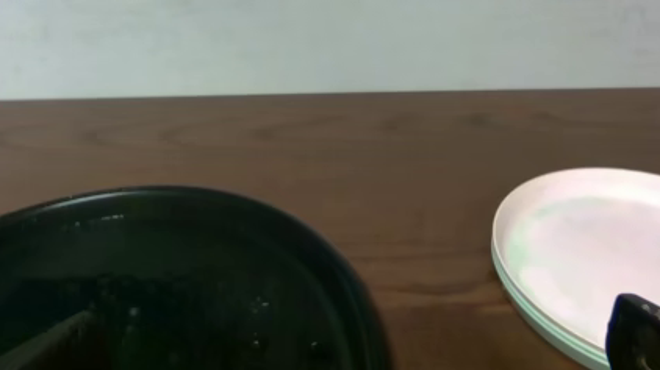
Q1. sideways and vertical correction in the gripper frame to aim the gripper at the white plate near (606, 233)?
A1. Right 18.6 centimetres, down 12.4 centimetres

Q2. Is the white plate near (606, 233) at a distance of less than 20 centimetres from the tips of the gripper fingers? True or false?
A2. False

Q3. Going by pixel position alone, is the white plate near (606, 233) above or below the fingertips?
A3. Above

